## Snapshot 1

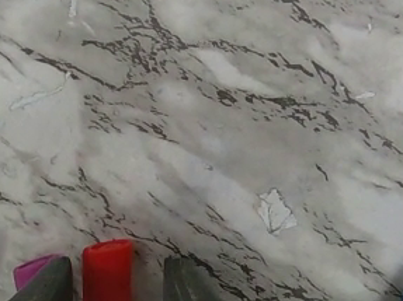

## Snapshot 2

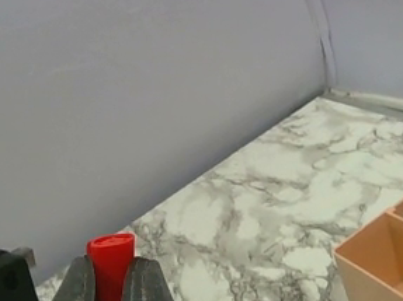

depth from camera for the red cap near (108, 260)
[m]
The camera is 0.130 m from the red cap near (108, 260).
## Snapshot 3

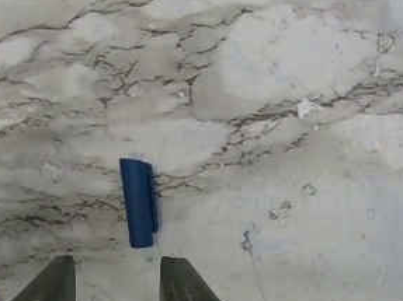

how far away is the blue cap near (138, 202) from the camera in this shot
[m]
It's roughly 0.249 m from the lens.
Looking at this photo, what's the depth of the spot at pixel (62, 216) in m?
I'd estimate 0.261 m.
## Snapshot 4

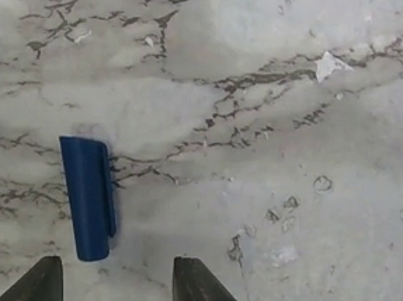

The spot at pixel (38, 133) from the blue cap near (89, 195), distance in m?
Estimated: 0.028 m.
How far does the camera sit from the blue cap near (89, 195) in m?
Its depth is about 0.174 m.
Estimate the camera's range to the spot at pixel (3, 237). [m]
I'd say 0.185 m.
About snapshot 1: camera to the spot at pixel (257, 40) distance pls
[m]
About 0.137 m.
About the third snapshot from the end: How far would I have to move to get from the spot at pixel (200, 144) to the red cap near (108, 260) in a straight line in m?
Straight line: 0.718 m.
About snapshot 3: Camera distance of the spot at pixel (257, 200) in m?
It's roughly 0.254 m from the lens.
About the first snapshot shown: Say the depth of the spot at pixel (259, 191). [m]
I'd estimate 0.143 m.
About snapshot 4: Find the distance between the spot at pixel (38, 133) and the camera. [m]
Roughly 0.181 m.
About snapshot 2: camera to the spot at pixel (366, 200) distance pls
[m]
0.651 m or so.
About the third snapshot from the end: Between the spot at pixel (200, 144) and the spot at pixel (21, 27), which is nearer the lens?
Looks like the spot at pixel (21, 27).
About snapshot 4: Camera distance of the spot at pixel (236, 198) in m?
Looks like 0.185 m.
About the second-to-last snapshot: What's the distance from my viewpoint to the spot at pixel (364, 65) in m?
0.255 m.
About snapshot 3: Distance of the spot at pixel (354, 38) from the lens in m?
The spot at pixel (354, 38) sits about 0.256 m away.
